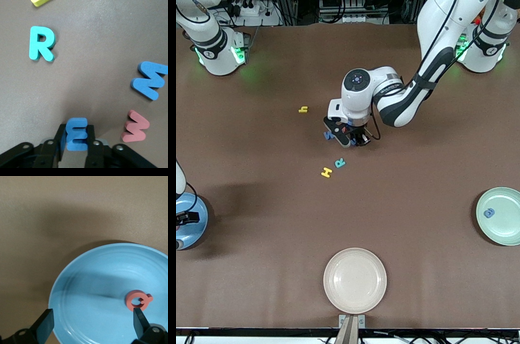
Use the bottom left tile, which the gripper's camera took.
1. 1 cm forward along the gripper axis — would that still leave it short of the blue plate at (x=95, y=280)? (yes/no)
yes
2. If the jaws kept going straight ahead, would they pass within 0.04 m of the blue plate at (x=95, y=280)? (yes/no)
yes
